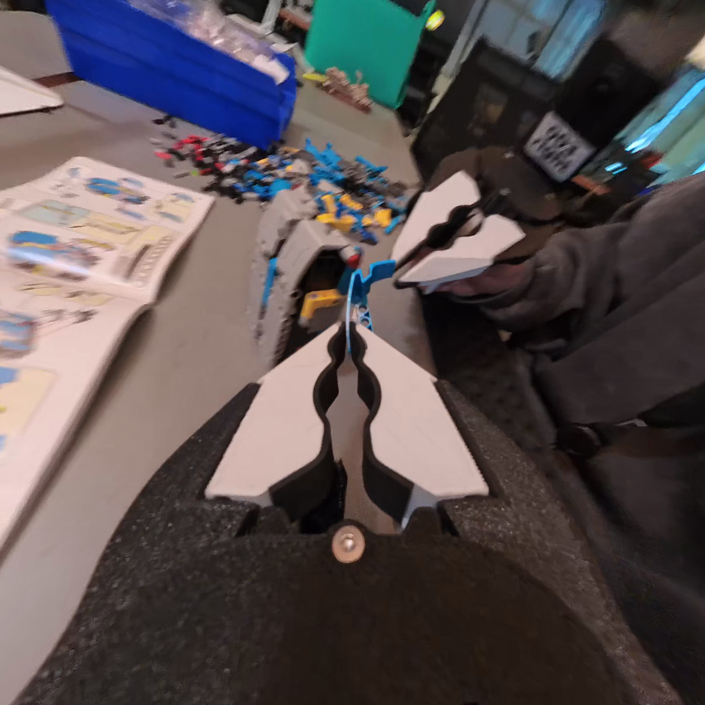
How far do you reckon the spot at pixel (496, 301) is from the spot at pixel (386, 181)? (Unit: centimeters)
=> about 38.3 centimeters
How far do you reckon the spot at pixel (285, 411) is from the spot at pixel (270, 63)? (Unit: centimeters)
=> about 61.4 centimeters
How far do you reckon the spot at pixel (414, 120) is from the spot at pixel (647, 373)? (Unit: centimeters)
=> about 358.5 centimeters
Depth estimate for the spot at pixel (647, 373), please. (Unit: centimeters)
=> about 25.9 centimeters
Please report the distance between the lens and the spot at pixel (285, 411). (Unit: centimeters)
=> about 8.4 centimeters
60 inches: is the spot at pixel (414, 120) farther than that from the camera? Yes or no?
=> yes
